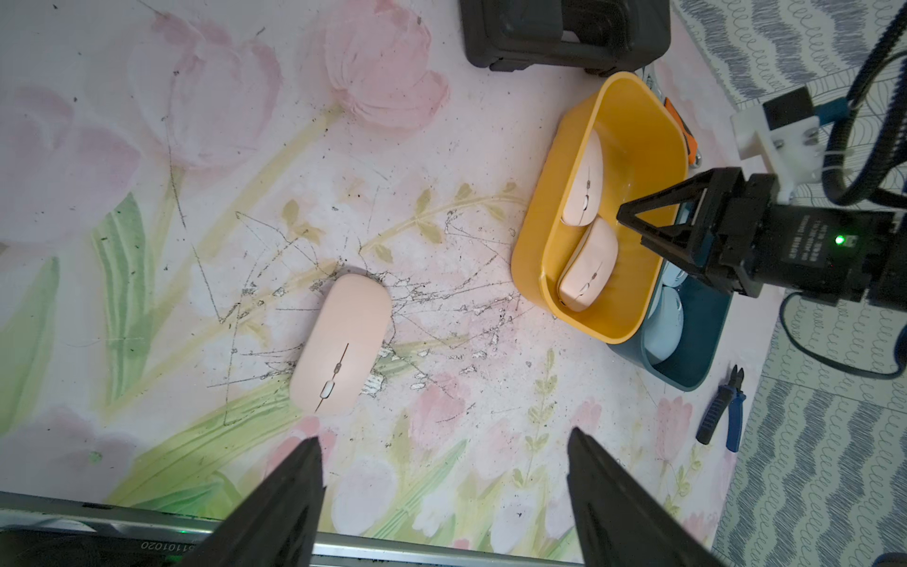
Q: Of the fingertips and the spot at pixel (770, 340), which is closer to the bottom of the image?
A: the fingertips
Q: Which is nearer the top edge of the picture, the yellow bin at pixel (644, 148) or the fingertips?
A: the yellow bin at pixel (644, 148)
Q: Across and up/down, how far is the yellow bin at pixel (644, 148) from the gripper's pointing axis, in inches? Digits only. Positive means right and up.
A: [9.4, 1.7]
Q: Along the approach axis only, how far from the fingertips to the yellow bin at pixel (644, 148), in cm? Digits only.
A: 34.9
